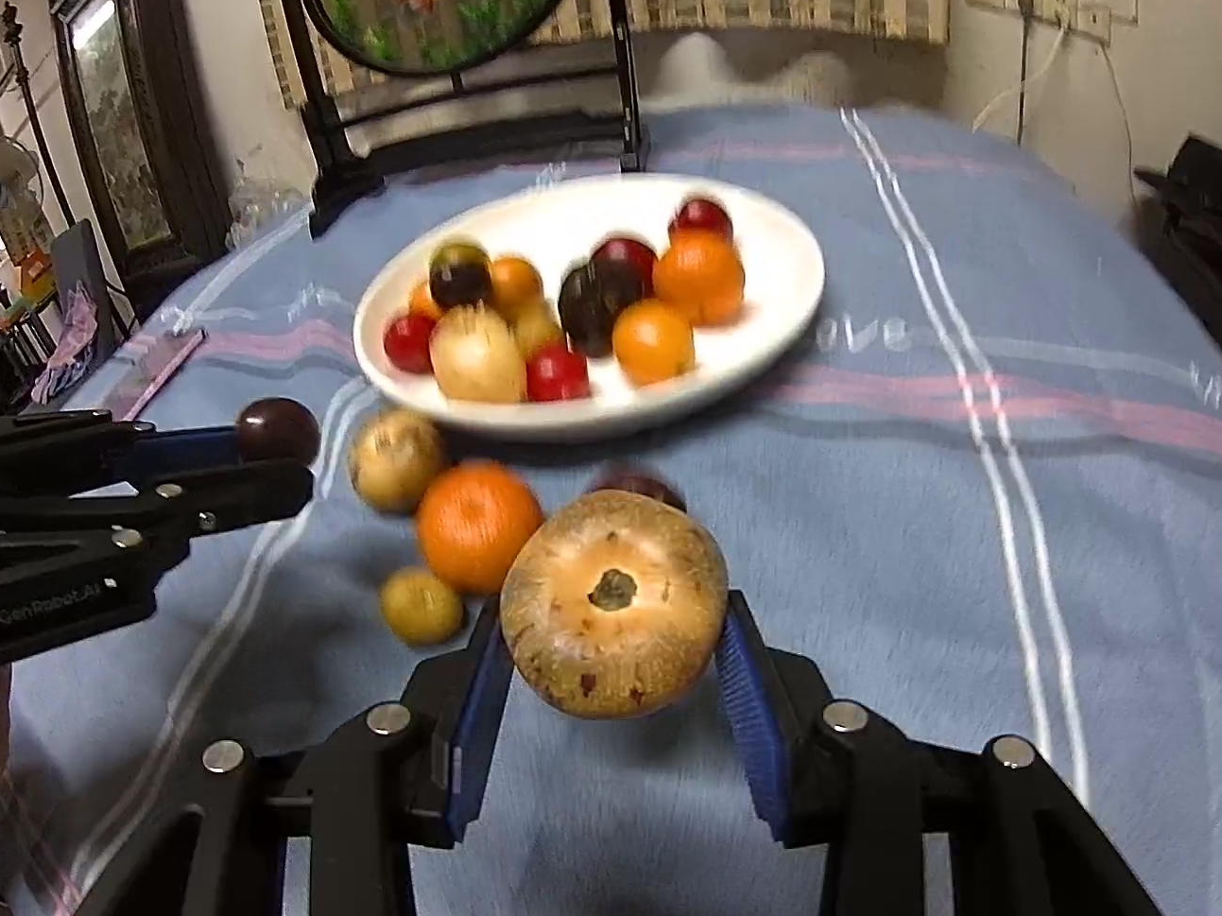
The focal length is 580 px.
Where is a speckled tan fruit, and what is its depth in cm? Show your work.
Location: (613, 600)
Opposite edges: (566, 711), (660, 502)
Size in the image = sqrt((660 - 566)^2 + (711 - 502)^2) = 229 px
Actual size: about 4.3 cm
Distance = focal length * actual size / size in the image = 580 * 4.3 / 229 = 10.9 cm
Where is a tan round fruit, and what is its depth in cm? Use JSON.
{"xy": [398, 455], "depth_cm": 21.9}
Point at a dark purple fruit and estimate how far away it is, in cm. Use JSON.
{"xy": [456, 285], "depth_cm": 26.7}
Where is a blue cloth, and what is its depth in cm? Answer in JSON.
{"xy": [1006, 493], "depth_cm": 18.8}
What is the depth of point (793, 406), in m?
0.241
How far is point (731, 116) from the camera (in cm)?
56.8
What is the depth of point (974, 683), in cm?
14.5
